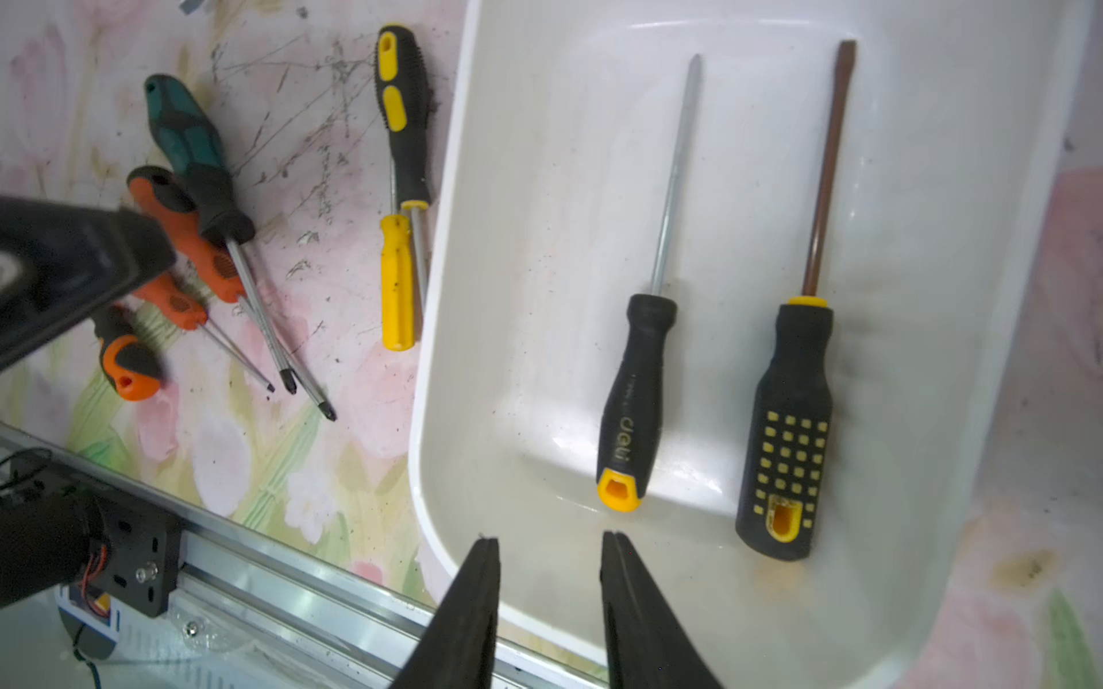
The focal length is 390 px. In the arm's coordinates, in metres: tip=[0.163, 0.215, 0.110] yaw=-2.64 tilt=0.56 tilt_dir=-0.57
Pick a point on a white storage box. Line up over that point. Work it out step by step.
White storage box: at (443, 299)
Where the gripper would land: (597, 466)
Offset right in the picture ≈ -0.050 m
Offset up in the picture ≈ 0.064 m
Picture right, in the arm's axes = (cos(yaw), sin(yaw)) = (cos(-2.64), sin(-2.64)) = (-0.877, -0.481)
Picture up, in the arm's axes = (-sin(yaw), cos(yaw)) = (0.481, -0.877)
Move = offset right × picture right + offset up × picture up = -0.050 × (-0.877, -0.481) + 0.064 × (0.481, -0.877) = (0.075, -0.032) m
New position = tip + move = (0.163, 0.215) + (0.075, -0.032) = (0.238, 0.183) m
Length of the move = √(0.075² + (-0.032)²) = 0.082 m
Lined up to begin with (within 0.02 m)? 0.082 ≥ 0.02, so no
